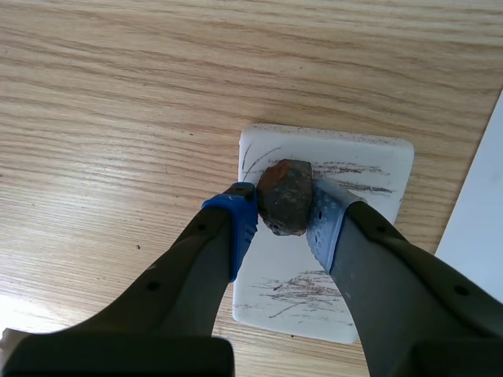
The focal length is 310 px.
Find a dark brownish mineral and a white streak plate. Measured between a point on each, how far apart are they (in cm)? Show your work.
Dark brownish mineral: at (285, 196), depth: about 12.6 cm
White streak plate: at (321, 307), depth: about 14.3 cm
Difference in the image plane: about 5.5 cm
Depth difference = 14.3 - 12.6 = 1.7 cm
Straight-line distance = sqrt(difference in the image plane^2 + depth difference^2) = sqrt(5.5^2 + 1.7^2) = 5.8 cm
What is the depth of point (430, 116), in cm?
10.9
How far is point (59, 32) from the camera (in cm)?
11.9
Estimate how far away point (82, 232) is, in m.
0.165
